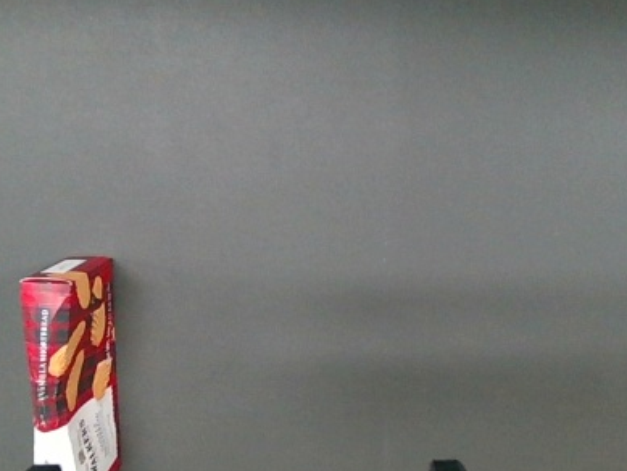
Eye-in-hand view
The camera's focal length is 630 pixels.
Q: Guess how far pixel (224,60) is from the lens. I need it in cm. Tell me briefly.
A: The estimated depth of pixel (224,60) from the camera is 53.7 centimetres.
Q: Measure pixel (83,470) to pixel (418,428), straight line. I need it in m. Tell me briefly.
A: In the real scene, pixel (83,470) and pixel (418,428) are separated by 0.300 metres, point to point.
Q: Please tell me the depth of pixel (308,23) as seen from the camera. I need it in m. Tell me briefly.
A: Pixel (308,23) has a depth from the camera of 0.537 metres.
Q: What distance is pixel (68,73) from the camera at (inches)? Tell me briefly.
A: Measured from the camera, pixel (68,73) is 20.9 inches away.
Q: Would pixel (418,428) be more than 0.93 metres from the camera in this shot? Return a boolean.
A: False
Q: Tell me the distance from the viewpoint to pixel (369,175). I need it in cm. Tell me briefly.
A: The distance between the lens and pixel (369,175) is 55.5 centimetres.
